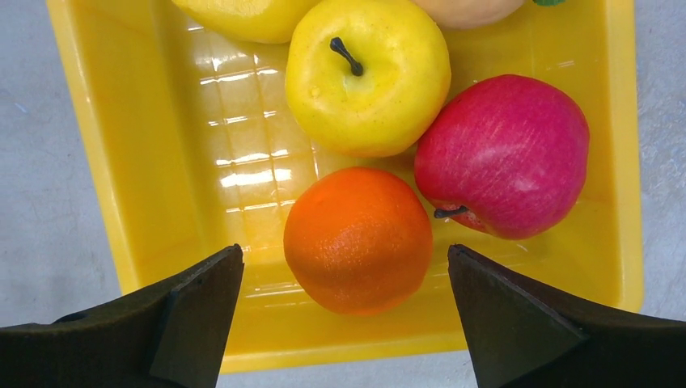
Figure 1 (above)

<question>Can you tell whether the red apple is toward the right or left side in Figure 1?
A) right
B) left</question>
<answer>A) right</answer>
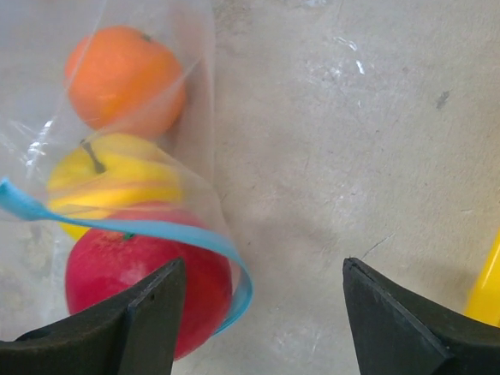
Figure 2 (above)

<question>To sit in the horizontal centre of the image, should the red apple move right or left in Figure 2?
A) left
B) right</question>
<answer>B) right</answer>
